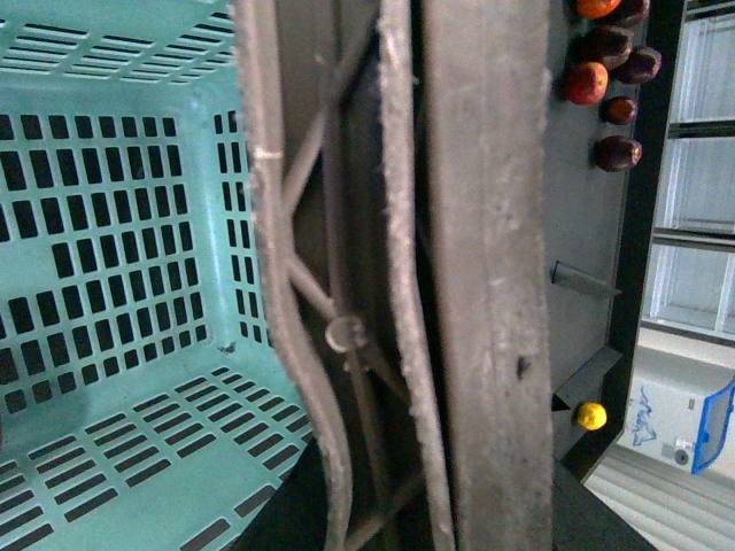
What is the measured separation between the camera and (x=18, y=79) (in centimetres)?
23.2

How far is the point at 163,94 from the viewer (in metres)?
0.279

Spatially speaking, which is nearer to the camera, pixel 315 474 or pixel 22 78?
pixel 315 474

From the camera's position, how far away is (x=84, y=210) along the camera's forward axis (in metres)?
0.255

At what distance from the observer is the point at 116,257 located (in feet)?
0.858

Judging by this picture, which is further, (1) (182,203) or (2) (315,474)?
(1) (182,203)

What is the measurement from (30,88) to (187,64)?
0.266ft

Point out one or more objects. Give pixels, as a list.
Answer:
- slotted walls (105, 264)

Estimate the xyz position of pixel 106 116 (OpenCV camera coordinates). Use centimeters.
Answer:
(-14.9, -9.4, 26.0)

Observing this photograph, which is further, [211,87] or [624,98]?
[624,98]

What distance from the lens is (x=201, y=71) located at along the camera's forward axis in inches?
11.05

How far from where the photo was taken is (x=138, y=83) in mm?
267

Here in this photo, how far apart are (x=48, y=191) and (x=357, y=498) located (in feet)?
0.856

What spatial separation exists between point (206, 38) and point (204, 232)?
0.396 ft

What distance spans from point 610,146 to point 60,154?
1001mm

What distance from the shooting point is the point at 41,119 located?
0.788 ft

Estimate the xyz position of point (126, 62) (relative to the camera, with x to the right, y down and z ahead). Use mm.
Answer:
(-131, -118, 246)

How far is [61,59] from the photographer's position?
23.0 centimetres
